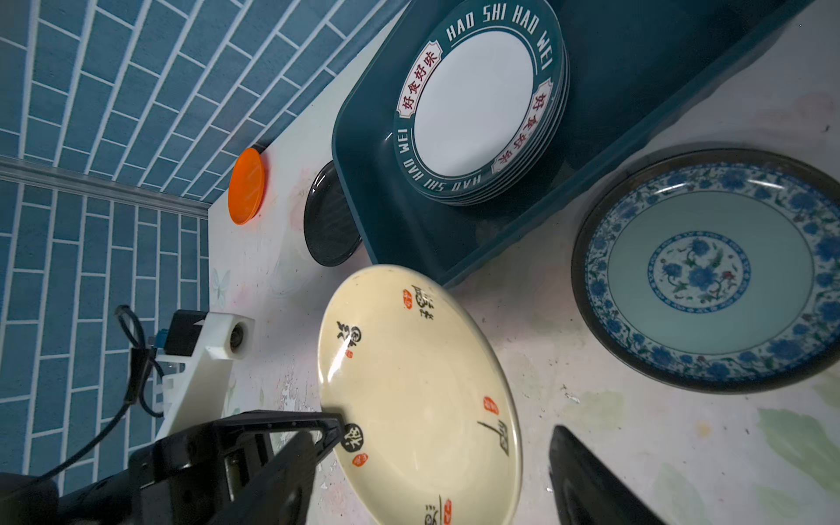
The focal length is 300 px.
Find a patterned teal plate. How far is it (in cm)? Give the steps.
Location: (707, 257)
Opposite edges: (706, 150), (706, 390)
Apparent size = 390 - 150 = 240 px
Real size ≈ 15.1 cm
Depth = focal length × real size / apparent size = 300 × 15.1 / 240 = 18.9 cm
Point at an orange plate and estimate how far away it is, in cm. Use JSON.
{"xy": [246, 190], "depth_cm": 63.3}
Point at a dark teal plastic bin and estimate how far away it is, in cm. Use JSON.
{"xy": [652, 51], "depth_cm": 23.5}
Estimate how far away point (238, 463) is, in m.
0.179
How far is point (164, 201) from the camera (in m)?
0.745
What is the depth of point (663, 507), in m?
0.214
